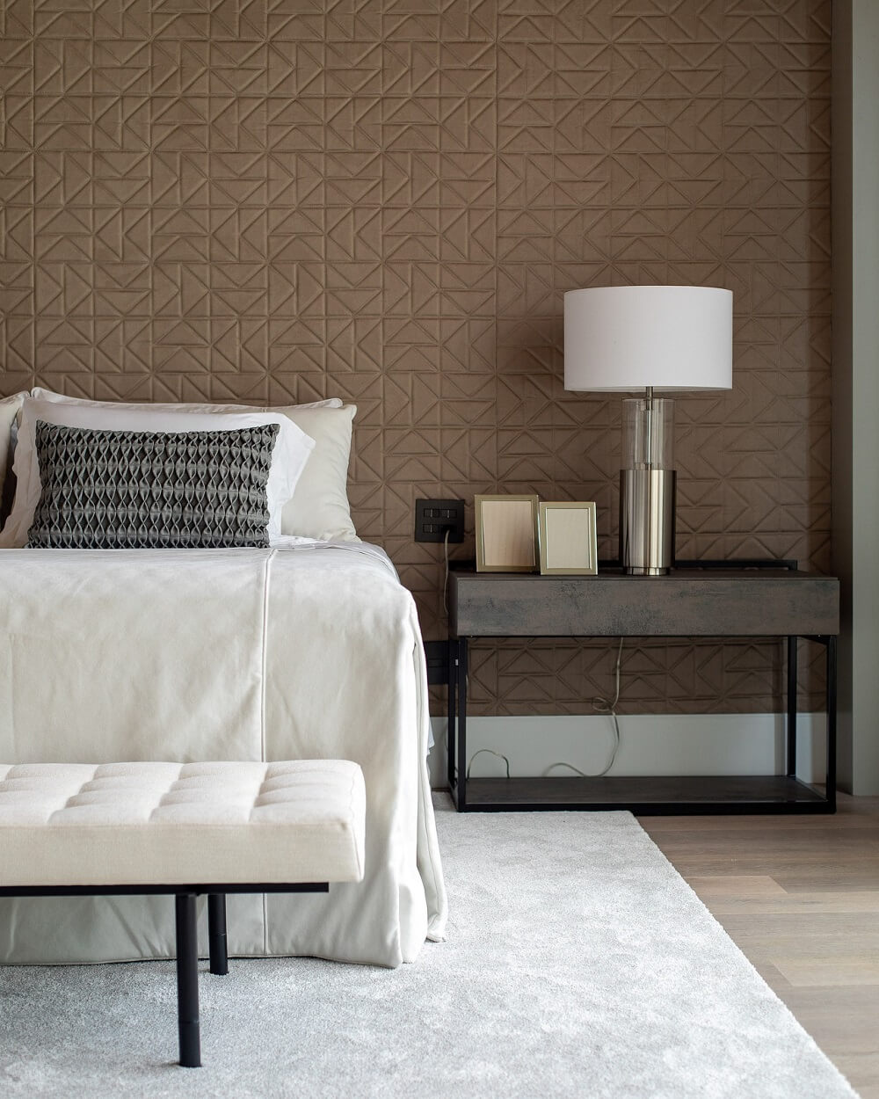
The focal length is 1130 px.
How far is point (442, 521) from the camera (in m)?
3.53
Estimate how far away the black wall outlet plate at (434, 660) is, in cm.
352.0
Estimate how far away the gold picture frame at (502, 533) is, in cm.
331.4
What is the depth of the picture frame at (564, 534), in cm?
323.2
